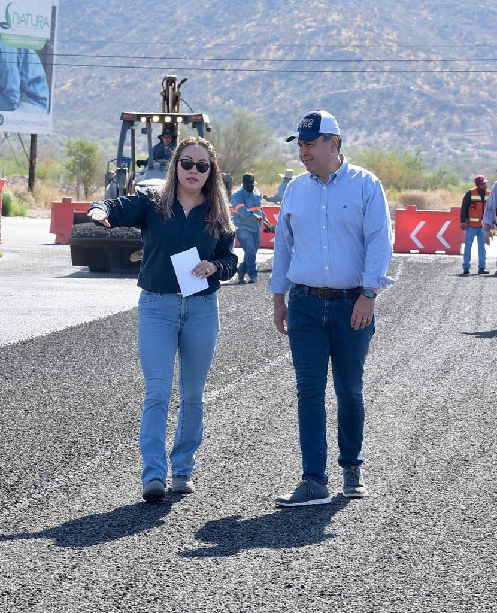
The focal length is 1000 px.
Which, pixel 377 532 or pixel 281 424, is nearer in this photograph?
pixel 377 532

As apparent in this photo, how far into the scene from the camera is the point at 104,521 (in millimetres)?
5094

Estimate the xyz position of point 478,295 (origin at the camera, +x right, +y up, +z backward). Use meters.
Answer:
(3.82, 0.18, -16.59)

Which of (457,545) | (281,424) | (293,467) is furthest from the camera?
(281,424)

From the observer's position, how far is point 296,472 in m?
6.11

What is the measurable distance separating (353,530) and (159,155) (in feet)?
49.6

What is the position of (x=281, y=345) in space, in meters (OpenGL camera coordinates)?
(0.37, -0.43, -11.02)

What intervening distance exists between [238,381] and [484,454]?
286 cm

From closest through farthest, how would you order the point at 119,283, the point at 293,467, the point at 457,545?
1. the point at 457,545
2. the point at 293,467
3. the point at 119,283

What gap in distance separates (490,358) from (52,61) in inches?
1769

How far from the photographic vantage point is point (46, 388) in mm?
8391

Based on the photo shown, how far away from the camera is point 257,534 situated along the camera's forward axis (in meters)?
4.97

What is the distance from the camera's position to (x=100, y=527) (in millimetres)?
4984

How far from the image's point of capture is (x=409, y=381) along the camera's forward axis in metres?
9.10

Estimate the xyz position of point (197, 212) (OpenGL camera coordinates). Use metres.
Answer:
(-0.29, 0.54, -5.71)

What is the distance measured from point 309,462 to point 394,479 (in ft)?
2.29

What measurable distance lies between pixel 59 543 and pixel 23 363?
501 cm

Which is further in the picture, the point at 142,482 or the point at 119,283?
the point at 119,283

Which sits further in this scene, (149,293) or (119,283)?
(119,283)

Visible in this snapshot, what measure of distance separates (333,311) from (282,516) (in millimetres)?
1147

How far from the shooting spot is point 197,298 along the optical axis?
5.69 meters

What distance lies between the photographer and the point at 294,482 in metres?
5.88

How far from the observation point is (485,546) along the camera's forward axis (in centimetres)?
483
